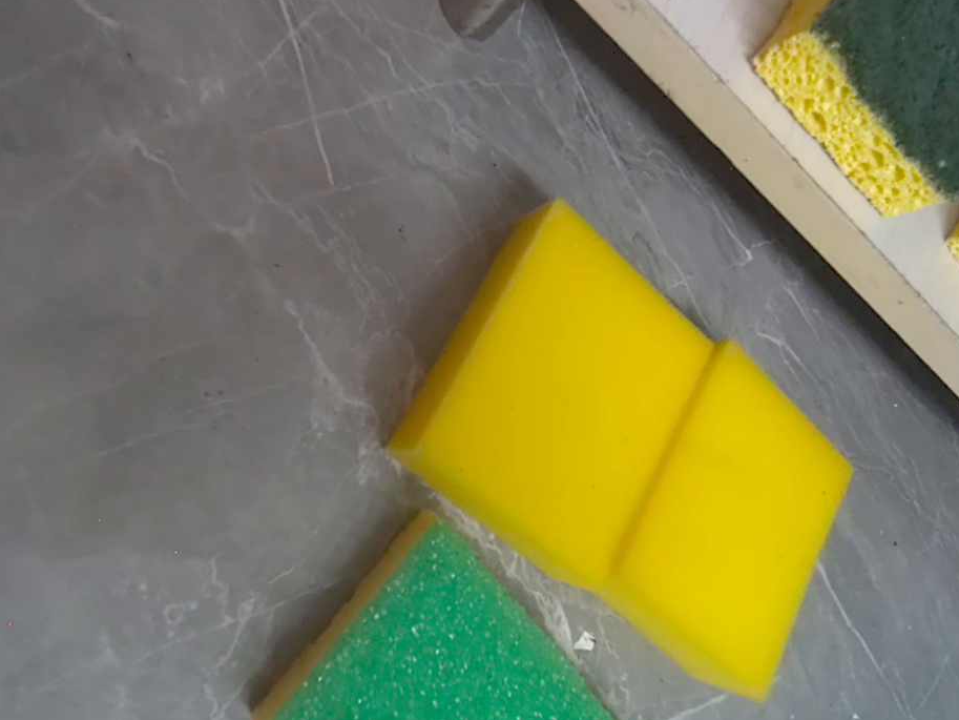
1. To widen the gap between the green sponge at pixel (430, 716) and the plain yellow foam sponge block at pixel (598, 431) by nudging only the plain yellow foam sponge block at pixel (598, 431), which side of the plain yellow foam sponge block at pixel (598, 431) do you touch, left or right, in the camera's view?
left
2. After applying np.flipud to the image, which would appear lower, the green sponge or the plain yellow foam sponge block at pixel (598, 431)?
the plain yellow foam sponge block
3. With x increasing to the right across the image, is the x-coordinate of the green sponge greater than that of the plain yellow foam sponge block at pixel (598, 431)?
no
